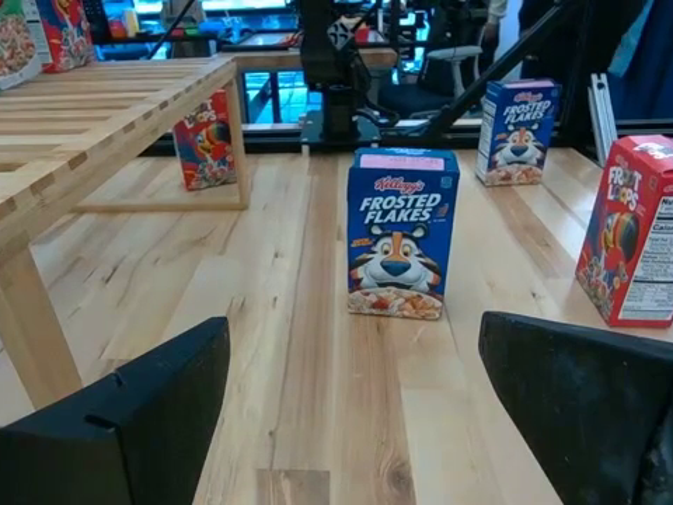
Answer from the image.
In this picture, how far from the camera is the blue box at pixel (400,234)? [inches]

13.3 inches.

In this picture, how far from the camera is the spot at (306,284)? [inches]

16.5 inches.

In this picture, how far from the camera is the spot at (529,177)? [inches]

24.3 inches.

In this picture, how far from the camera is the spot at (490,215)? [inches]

21.4 inches.

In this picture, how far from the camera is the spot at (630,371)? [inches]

2.6 inches.

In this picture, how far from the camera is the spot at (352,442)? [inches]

10.7 inches.

